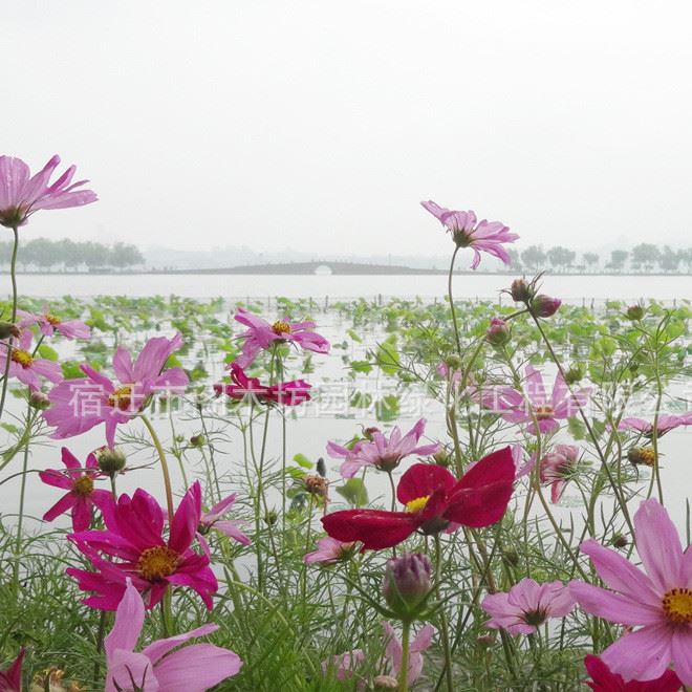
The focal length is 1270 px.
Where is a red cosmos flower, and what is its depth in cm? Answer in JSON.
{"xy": [431, 503], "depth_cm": 48.5}
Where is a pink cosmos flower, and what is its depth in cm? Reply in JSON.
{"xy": [144, 552], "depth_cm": 55.4}
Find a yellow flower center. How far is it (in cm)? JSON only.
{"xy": [157, 563], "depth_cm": 54.5}
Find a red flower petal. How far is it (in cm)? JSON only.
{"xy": [370, 526], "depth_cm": 47.8}
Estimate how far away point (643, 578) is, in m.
0.48
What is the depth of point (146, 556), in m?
0.55
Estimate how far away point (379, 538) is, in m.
0.48
